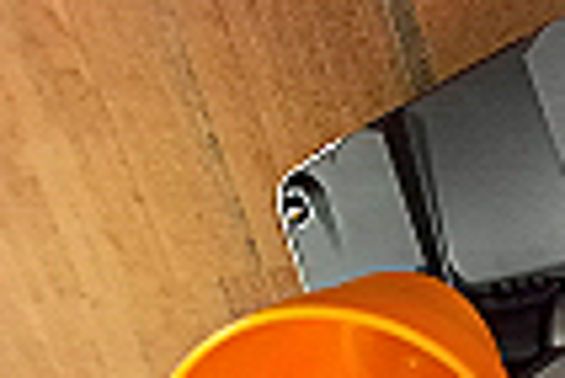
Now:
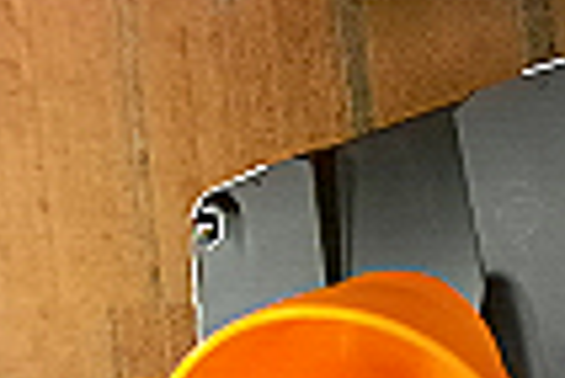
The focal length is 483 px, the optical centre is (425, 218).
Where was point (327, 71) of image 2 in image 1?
[371, 18]
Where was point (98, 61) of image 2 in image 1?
[147, 51]
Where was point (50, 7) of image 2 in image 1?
[89, 6]
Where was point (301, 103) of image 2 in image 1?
[350, 57]
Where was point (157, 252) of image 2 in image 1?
[247, 224]
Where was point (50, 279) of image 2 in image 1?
[162, 261]
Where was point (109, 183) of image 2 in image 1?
[189, 168]
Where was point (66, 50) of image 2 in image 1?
[116, 46]
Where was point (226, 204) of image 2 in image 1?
[307, 184]
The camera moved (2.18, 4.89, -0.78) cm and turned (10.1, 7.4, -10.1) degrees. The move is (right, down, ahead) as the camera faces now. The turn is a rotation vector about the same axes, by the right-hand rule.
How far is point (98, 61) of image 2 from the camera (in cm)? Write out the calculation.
In image 1: (147, 51)
Lens distortion: small
Corrected for the turn = (147, 51) rotated by (-10.1, -7.4, 10.1) degrees = (104, 80)
Shift in y = 80 − 61 = 19 px
Pixels from centre = 80 − 218 = -138 px
Depth = (focal length × move down − pixels from centre × move ahead) / shift = (483 × 4.89 − (-138) × (-0.78)) / 19 = (2361.87 − 107.64) / 19 = 2254.23 / 19 = 118.6 cm
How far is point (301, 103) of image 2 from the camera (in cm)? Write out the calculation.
In image 1: (350, 57)
Lens distortion: small
Corrected for the turn = (350, 57) rotated by (-10.1, -7.4, 10.1) degrees = (311, 128)
Shift in y = 128 − 103 = 25 px
Pixels from centre = 128 − 218 = -90 px
Depth = (focal length × move down − pixels from centre × move ahead) / shift = (483 × 4.89 − (-90) × (-0.78)) / 25 = (2361.87 − 70.2) / 25 = 2291.67 / 25 = 91.7 cm
